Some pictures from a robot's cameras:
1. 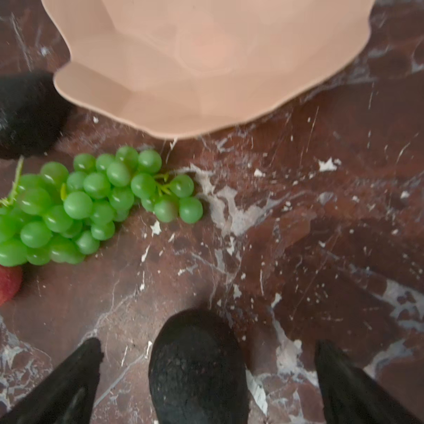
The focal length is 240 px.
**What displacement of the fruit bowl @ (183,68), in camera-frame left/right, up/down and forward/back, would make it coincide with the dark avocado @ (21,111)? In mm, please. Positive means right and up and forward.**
[-140, -41, -11]

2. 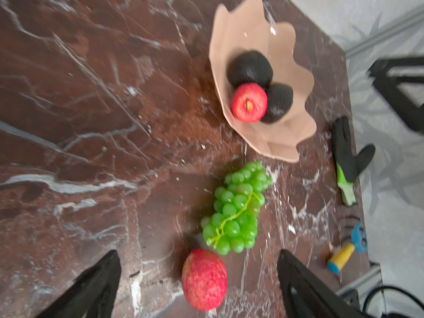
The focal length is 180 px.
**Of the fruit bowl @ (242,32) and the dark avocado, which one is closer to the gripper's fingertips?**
dark avocado

